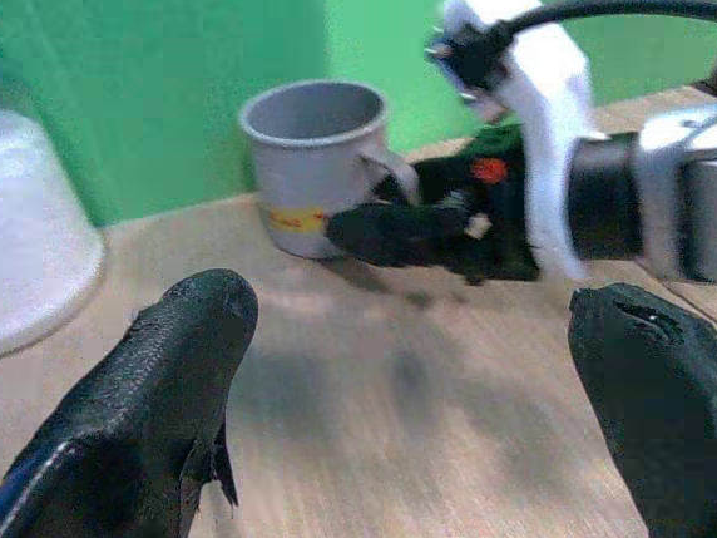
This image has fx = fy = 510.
Determine whether the spot at pixel (503, 374) is positioned at a distance of less than 400 millimetres from the camera. -> yes
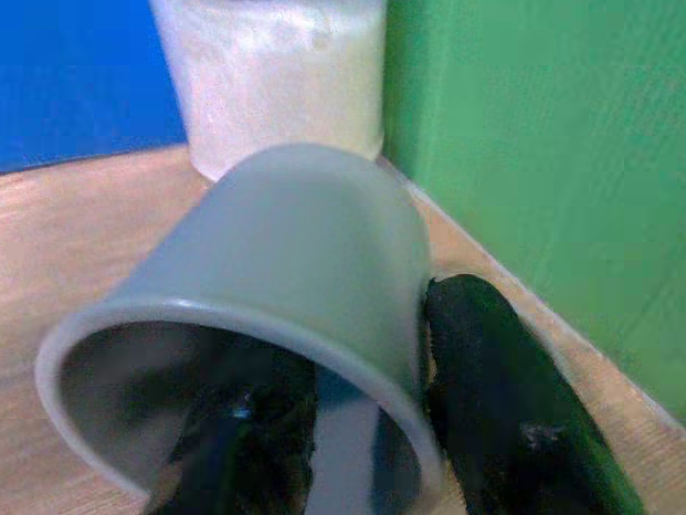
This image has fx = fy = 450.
Determine whether the spot at pixel (657, 226) is positioned at a distance of less than 73 millimetres from the camera. -> no
